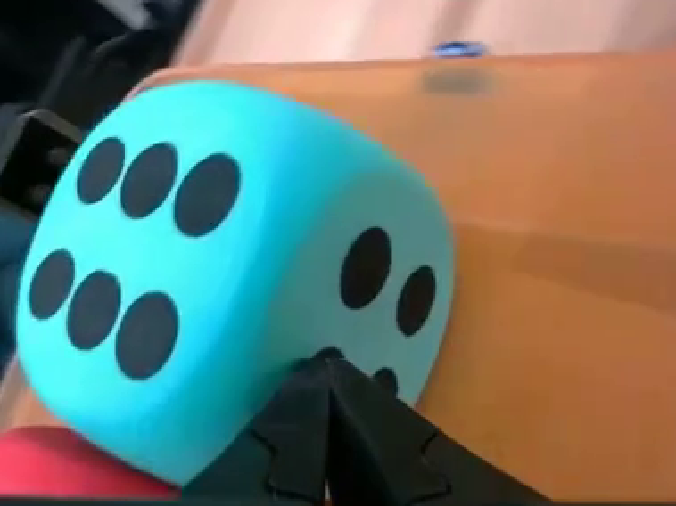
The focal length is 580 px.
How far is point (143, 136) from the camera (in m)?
0.122
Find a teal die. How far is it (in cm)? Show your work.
Position in the image: (241, 250)
Edges: (164, 477), (308, 107)
Span in the image = √((308 - 164)² + (477 - 107)²) = 397 px
Physical span ≈ 7.3 cm
Distance from the camera = focal length · physical span / span in the image = 580 · 7.3 / 397 = 10.7 cm
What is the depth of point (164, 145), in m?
0.117
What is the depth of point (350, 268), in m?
0.112
